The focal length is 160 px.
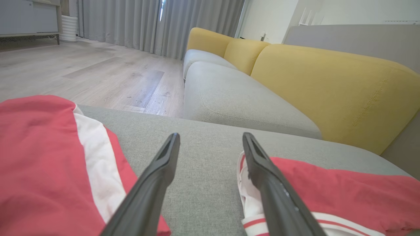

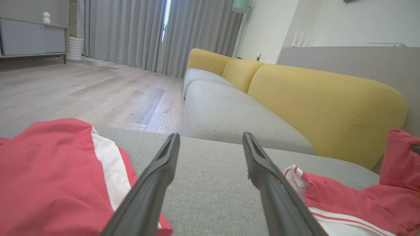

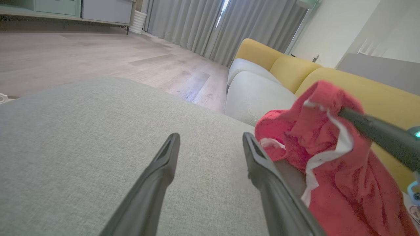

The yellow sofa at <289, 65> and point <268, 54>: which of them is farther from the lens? Point <268, 54>
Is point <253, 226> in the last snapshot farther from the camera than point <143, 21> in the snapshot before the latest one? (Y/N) N
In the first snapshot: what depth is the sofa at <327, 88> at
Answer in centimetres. Roughly 74 centimetres
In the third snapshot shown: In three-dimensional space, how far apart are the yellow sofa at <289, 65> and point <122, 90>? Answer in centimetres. Roughly 206 centimetres
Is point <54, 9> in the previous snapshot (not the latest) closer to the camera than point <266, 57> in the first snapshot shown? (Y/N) N
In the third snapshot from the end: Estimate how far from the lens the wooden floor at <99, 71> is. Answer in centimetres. Roughly 154 centimetres
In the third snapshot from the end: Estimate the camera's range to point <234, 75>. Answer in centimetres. Roughly 114 centimetres
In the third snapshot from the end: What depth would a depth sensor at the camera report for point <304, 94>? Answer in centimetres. Roughly 88 centimetres
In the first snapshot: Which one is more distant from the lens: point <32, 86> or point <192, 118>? Point <32, 86>
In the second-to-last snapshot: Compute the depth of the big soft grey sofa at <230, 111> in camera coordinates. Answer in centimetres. Roughly 75 centimetres
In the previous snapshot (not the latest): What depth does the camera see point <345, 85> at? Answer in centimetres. Roughly 70 centimetres
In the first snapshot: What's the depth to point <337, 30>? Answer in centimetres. Roughly 108 centimetres
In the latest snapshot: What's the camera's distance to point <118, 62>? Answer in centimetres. Roughly 142 centimetres
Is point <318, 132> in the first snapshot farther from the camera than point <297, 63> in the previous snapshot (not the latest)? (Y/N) N
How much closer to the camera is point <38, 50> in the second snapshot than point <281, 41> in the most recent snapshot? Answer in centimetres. 149 centimetres
